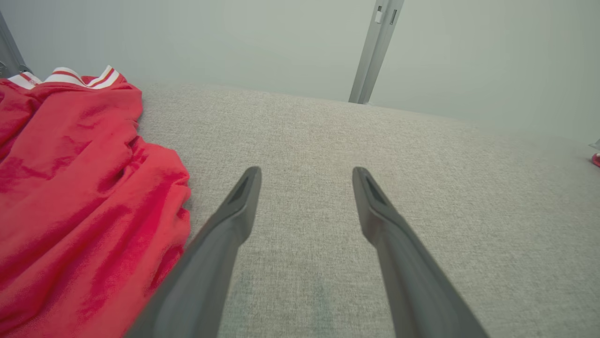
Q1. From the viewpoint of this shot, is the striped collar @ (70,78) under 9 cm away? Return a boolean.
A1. false

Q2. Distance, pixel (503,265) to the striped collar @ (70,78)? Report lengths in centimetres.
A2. 39.9

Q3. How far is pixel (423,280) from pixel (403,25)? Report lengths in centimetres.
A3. 60.4

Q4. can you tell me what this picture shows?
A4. a two-fingered gripper is open over a light grey fabric-like surface, with a red garment with white-striped trim on the left and a pale wall or panel behind.

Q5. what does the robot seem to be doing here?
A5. it looks like it's handling clothing, maybe getting ready to pick up or fold it.

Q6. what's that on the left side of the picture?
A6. a crumpled red garment

